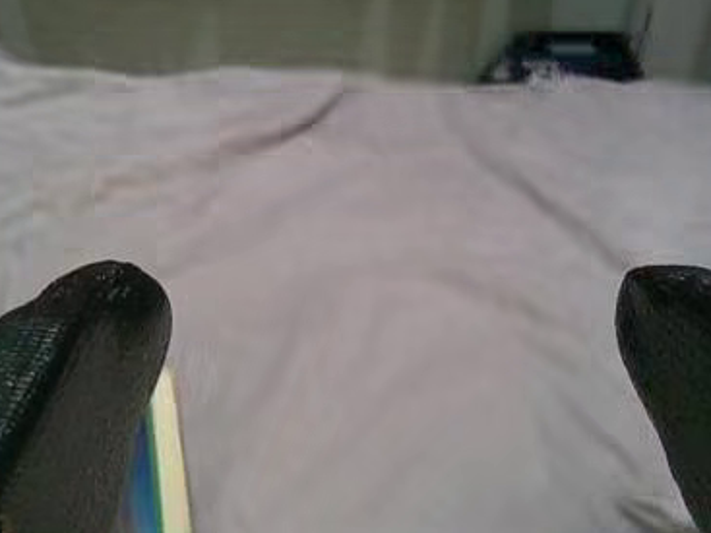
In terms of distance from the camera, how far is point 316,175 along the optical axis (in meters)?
0.907

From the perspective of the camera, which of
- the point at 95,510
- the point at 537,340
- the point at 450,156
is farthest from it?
the point at 450,156

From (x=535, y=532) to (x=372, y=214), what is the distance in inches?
16.54

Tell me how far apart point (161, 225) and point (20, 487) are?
749 millimetres

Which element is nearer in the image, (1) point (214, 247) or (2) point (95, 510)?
(2) point (95, 510)

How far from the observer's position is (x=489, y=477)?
529 mm

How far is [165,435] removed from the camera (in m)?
0.540

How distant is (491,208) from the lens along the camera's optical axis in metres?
0.860

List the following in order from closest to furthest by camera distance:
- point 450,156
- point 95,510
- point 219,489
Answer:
point 95,510 → point 219,489 → point 450,156

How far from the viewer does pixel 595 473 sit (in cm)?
53.2

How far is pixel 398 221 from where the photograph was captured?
829 mm

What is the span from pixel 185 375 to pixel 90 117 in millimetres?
522

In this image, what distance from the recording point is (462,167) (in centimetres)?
93.9

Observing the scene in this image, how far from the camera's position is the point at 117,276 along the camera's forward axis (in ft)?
0.300

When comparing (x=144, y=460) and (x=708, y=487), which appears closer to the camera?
(x=708, y=487)

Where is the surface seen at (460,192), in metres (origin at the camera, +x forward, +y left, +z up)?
(0.887, -0.116, 0.082)

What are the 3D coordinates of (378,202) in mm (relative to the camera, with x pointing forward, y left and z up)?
(859, -24, 69)

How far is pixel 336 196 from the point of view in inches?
34.11

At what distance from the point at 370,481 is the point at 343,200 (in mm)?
401

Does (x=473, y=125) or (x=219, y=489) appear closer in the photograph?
(x=219, y=489)

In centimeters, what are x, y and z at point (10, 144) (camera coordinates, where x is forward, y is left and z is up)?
(91.7, 40.9, 14.4)

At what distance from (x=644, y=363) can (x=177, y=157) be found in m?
0.857
